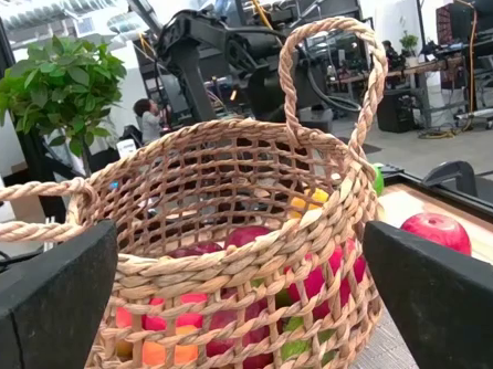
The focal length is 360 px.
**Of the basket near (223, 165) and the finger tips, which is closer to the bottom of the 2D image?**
the finger tips

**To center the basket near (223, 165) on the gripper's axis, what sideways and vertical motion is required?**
right: 0.1 centimeters, down: 10.1 centimeters

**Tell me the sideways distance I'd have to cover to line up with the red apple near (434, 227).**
right: 23.6 centimeters

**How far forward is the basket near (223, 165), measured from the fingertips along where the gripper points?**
approx. 35.1 centimeters

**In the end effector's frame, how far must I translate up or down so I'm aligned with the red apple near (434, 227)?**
down: 14.0 centimeters

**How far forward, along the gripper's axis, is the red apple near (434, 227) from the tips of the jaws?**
approx. 25.5 centimeters

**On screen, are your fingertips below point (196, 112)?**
yes

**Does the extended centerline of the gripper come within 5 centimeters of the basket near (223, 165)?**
no

